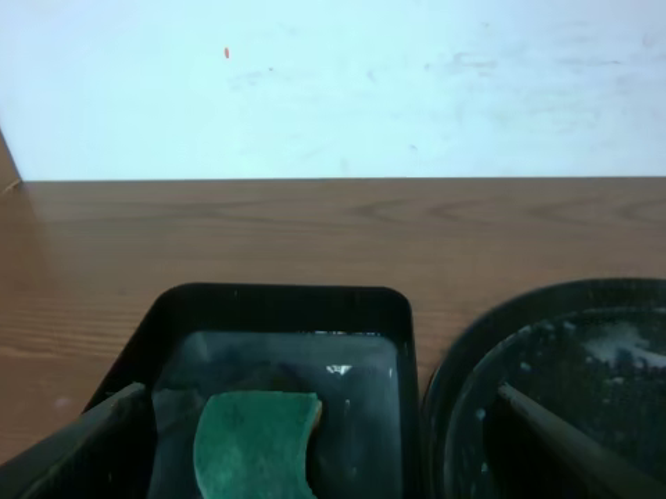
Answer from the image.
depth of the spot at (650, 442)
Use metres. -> Around 0.264 m
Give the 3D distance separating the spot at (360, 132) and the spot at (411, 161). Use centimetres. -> Around 7.9 cm
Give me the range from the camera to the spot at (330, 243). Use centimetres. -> Around 47.9 cm
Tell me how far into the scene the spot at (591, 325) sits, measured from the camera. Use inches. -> Around 13.6 in
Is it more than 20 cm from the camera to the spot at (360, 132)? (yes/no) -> Yes
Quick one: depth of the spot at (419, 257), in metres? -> Around 0.448 m
